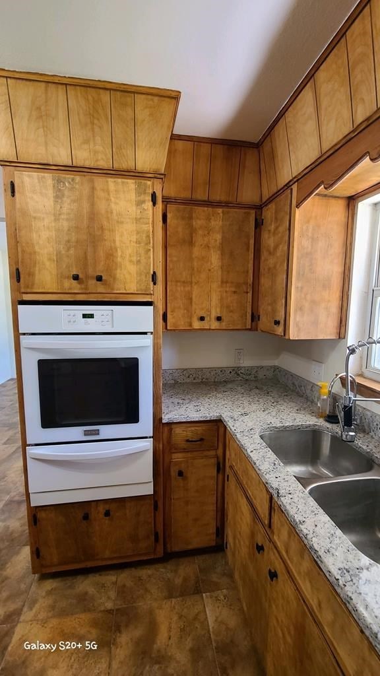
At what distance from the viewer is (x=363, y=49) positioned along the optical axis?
973mm

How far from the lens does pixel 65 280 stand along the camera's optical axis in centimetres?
142

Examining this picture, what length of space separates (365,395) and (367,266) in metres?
0.68

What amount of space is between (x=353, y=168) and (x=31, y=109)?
1365 millimetres

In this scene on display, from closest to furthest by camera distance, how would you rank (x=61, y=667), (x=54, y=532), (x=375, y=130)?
(x=375, y=130), (x=61, y=667), (x=54, y=532)

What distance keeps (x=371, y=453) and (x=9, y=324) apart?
6224 millimetres

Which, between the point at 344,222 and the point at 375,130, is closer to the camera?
the point at 375,130

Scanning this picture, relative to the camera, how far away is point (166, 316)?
1.90 m

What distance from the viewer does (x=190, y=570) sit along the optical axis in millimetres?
1698

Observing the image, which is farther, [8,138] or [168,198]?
[168,198]

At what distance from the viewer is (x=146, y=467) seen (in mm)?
1598

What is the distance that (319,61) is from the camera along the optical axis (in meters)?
1.17

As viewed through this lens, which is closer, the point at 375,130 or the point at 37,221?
the point at 375,130

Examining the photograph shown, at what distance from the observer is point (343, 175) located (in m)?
1.19

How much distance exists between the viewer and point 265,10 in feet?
3.22

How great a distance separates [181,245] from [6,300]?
495 cm

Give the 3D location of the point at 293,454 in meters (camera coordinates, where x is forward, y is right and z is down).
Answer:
(1.54, 0.54, 0.60)

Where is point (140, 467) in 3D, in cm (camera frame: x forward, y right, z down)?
(159, -26, 69)

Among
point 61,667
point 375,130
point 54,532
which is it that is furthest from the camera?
point 54,532

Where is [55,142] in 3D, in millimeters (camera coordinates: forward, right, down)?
(1341, -606, -883)

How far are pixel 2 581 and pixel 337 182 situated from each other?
260cm

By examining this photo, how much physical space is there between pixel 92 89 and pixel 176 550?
2.40 metres

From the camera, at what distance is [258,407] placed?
5.75ft
